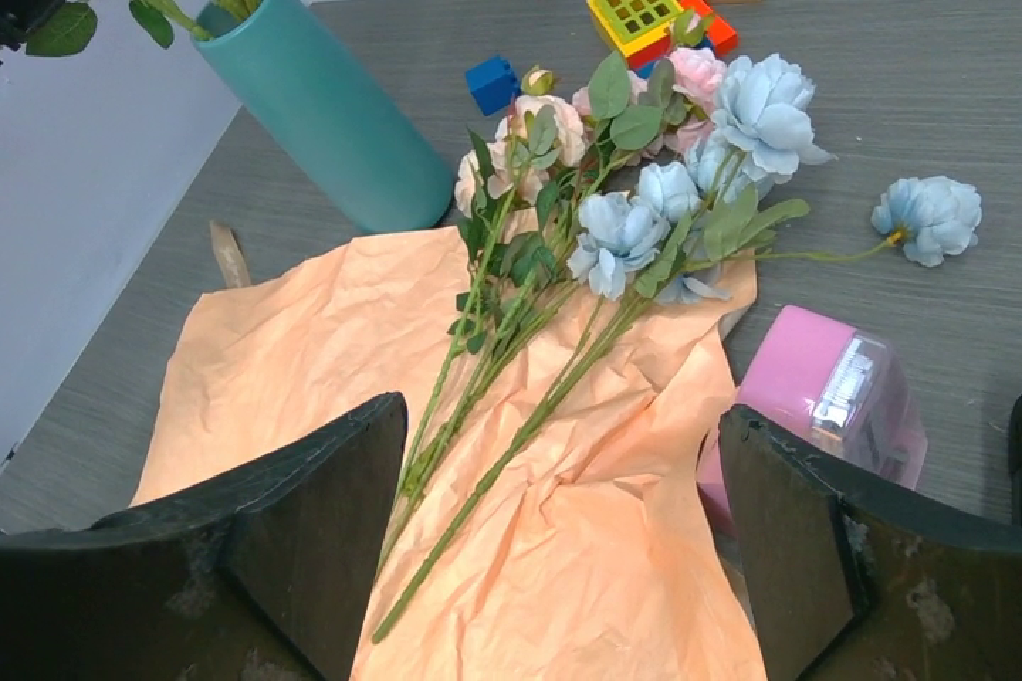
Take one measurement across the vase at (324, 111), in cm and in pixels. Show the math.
Actual size ≈ 8.5 cm
Edges: (284, 148), (368, 73)
Size in the image = √((368 - 284)² + (148 - 73)²) = 113 px
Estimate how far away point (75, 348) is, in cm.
70.7
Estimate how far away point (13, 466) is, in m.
0.61
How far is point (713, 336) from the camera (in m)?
0.39
